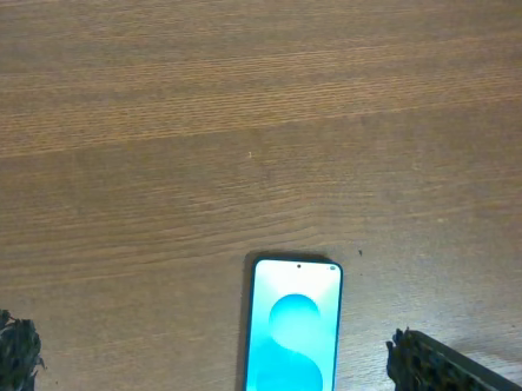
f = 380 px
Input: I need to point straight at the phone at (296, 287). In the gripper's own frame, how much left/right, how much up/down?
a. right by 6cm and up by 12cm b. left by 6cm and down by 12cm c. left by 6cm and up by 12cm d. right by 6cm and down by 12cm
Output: d.
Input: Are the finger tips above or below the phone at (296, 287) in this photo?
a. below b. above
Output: a.
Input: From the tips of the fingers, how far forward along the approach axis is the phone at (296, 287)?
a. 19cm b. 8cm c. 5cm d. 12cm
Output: a.
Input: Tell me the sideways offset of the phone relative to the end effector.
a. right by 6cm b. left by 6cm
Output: a.
